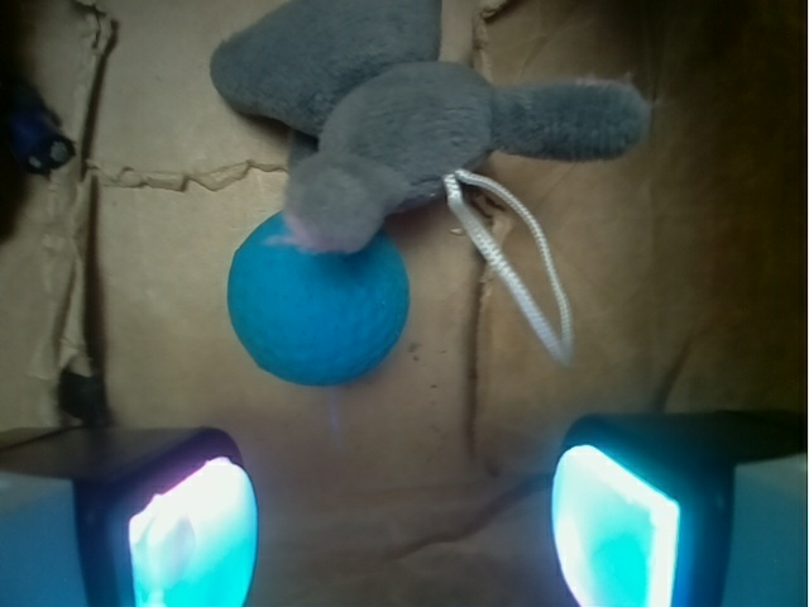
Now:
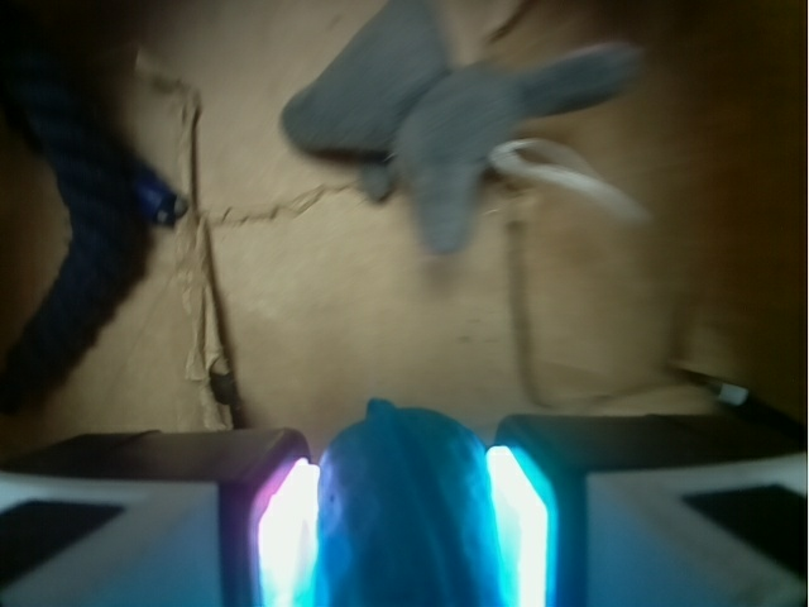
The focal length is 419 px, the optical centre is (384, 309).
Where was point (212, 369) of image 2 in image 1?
[70, 368]
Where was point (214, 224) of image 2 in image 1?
[105, 184]
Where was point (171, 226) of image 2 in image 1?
[46, 177]
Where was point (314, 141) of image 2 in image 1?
[236, 95]
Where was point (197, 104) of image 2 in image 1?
[112, 35]
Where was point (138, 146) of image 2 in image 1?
[33, 74]
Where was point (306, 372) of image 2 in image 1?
[194, 388]
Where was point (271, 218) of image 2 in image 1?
[178, 189]
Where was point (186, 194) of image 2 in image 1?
[75, 139]
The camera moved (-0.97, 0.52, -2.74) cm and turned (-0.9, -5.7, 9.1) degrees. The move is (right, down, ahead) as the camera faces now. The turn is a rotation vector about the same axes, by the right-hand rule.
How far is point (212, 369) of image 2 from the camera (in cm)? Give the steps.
Same point in image 1: (70, 368)
Lens distortion: too large to triangulate
Estimated depth ≈ 13.6 cm
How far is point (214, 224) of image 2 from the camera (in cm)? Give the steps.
Same point in image 1: (105, 184)
Lens distortion: too large to triangulate
Estimated depth ≈ 14.0 cm
